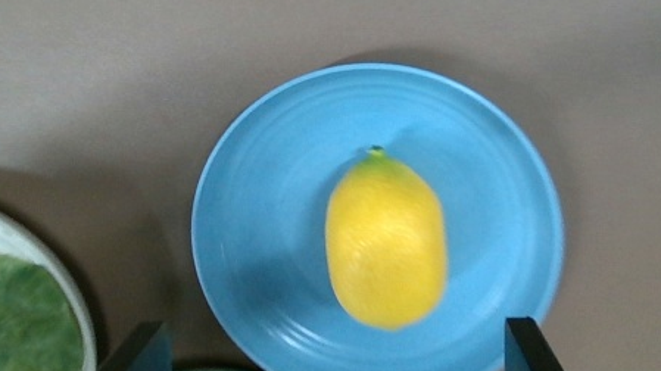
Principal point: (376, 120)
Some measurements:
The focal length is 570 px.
**Question:** Using the camera axes x right, y down, z forward, what are the x, y, z coordinates of the lemon in metres?
**Answer:** 0.005, 0.060, 0.261

